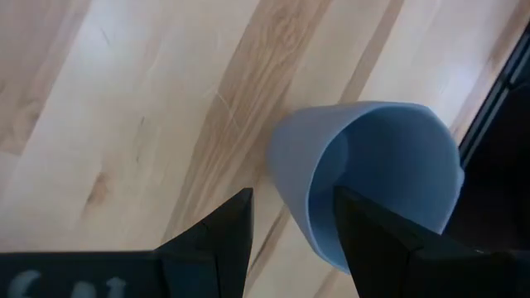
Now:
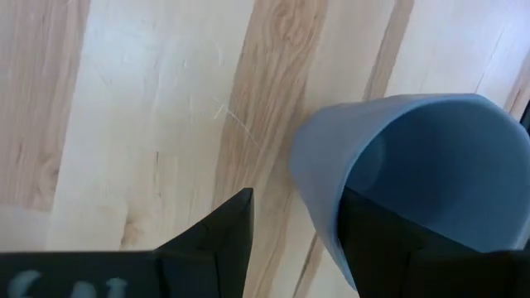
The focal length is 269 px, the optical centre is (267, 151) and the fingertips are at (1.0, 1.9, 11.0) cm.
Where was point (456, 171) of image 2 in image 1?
[402, 169]
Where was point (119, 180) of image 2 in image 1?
[99, 138]
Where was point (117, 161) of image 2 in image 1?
[101, 119]
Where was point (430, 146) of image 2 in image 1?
[386, 145]
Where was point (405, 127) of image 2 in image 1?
[366, 127]
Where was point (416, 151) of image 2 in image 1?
[375, 150]
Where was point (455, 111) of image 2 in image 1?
[404, 116]
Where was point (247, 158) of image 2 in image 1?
[226, 139]
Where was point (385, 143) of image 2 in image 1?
[348, 141]
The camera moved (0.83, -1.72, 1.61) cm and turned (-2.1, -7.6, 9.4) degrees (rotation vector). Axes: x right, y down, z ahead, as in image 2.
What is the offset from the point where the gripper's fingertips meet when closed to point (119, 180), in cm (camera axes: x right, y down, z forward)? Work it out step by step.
Match in image 1: (99, 138)
Lens distortion: small
Corrected for the turn = (99, 138) rotated by (2.1, 7.6, -9.4) degrees = (144, 152)
Shift in y = 152 - 180 = -28 px
Pixels from centre = 152 - 151 = 1 px
Depth = (focal length × move down - pixels from centre × move ahead) / shift = (269 × (-1.72) - 1 × 1.61) / (-28) = (-462.68 - 1.61) / (-28) = -464.29 / (-28) = 16.6 cm
Right of the camera = (x - centre x) × depth / focal length = (119 - 267) × 16.6 / 269 = -9.1 cm
Down from the camera = (y - centre y) × depth / focal length = (180 - 151) × 16.6 / 269 = 1.8 cm
From the fingertips = (right, down, depth) - fingertips = (-9.1, 1.8, 16.6) - (1.0, 1.9, 11.0) = (-10.1, -0.1, 5.6) cm
Between the fingers? no
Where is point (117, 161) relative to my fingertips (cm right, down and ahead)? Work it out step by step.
Match in image 1: (101, 119)
Lens distortion: small
Corrected for the turn = (101, 119) rotated by (2.1, 7.6, -9.4) degrees = (143, 135)
Shift in x = 143 - 117 = 26 px
Pixels from centre = 143 - 267 = -124 px
Depth = (focal length × move right - pixels from centre × move ahead) / shift = (269 × 0.83 - (-124) × 1.61) / 26 = (223.27 - (-199.64)) / 26 = 422.91 / 26 = 16.3 cm
Right of the camera = (x - centre x) × depth / focal length = (117 - 267) × 16.3 / 269 = -9.1 cm
Down from the camera = (y - centre y) × depth / focal length = (161 - 151) × 16.3 / 269 = 0.6 cm
From the fingertips = (right, down, depth) - fingertips = (-9.1, 0.6, 16.3) - (1.0, 1.9, 11.0) = (-10.1, -1.3, 5.3) cm
Between the fingers? no
